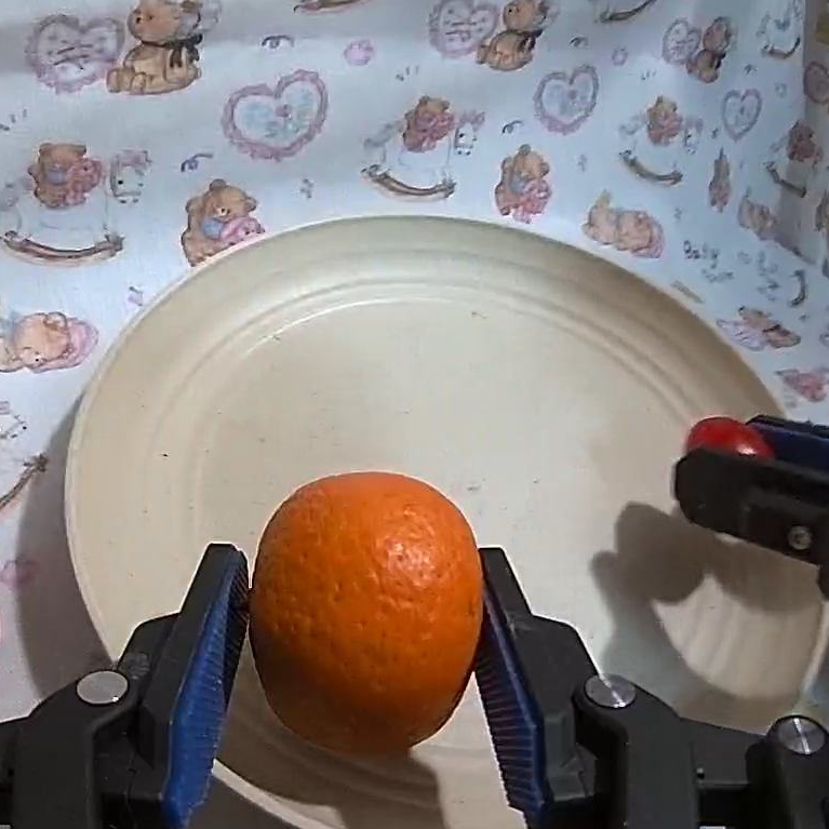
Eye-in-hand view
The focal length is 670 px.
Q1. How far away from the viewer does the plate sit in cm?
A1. 20.9

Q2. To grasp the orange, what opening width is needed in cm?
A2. 3.5

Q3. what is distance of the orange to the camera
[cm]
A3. 8.9

